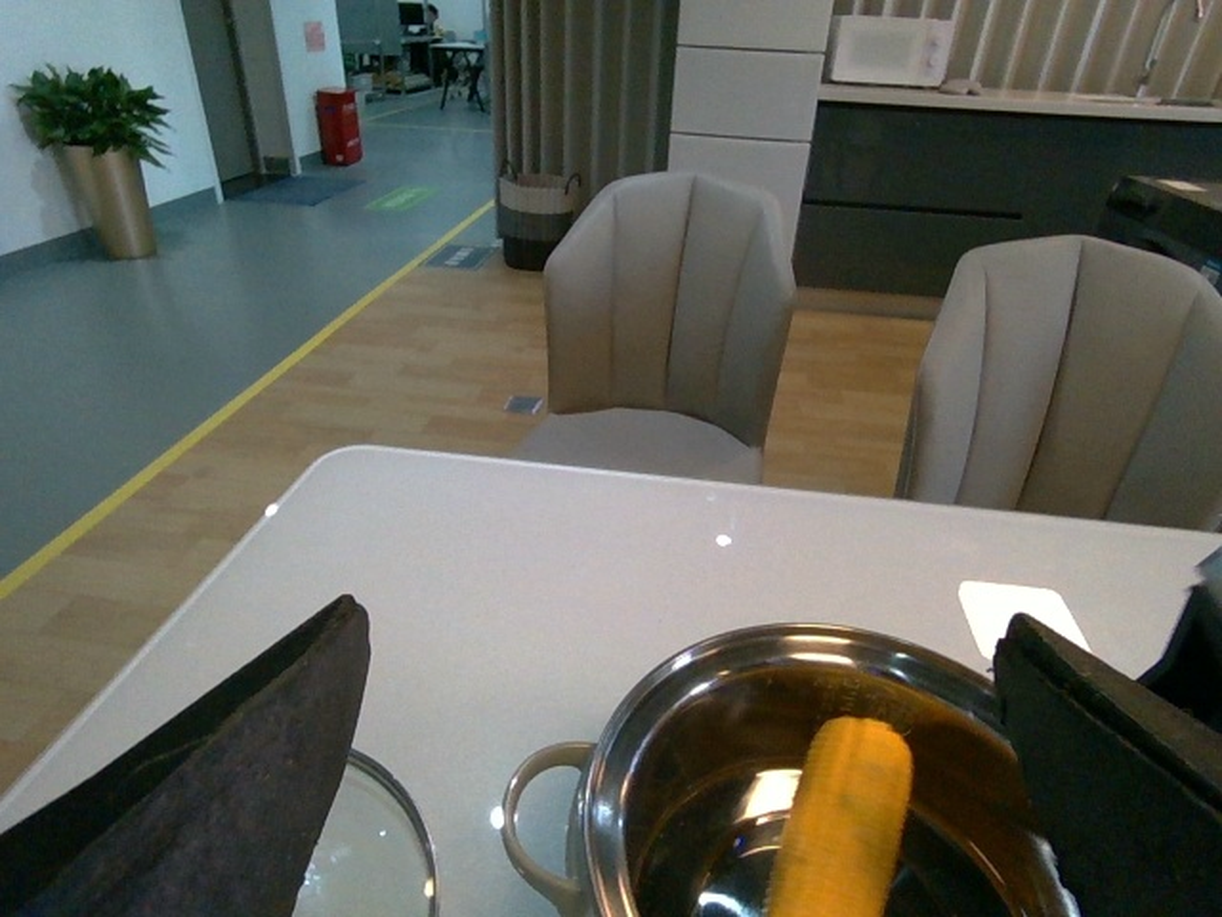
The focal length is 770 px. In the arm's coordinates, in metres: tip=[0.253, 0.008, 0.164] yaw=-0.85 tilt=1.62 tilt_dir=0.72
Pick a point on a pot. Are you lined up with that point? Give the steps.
Pot: pixel (690, 774)
Spot straight below the gripper: below the image
Error right in the image ≈ 0.040 m
Error up in the image ≈ 0.190 m
Image right, in the arm's axes = (cos(yaw), sin(yaw)) = (cos(-0.85), sin(-0.85)) = (0.660, -0.751)
Image up, in the arm's axes = (-sin(yaw), cos(yaw)) = (0.751, 0.660)
Move = error right × image right + error up × image up = 0.040 × (0.660, -0.751) + 0.190 × (0.751, 0.660) = (0.169, 0.095) m
Goal = tip + move = (0.253, 0.008) + (0.169, 0.095) = (0.422, 0.103) m
Length of the move = √(0.169² + 0.095²) = 0.194 m
Lined up (within 0.02 m)? 0.194 ≥ 0.02, so no
